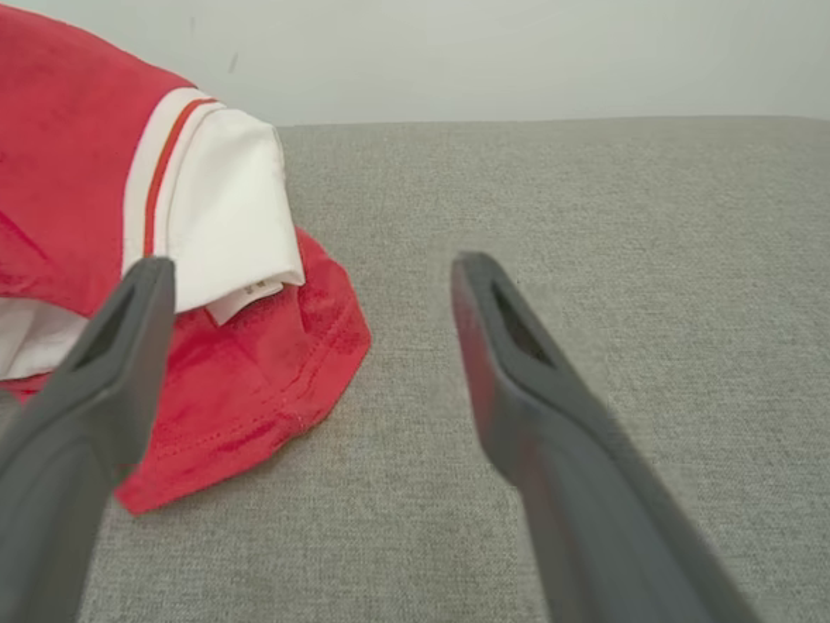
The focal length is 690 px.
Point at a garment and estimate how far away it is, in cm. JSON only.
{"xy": [45, 164], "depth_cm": 22.7}
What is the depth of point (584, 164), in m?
0.397
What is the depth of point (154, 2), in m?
0.603
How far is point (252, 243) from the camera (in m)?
0.243
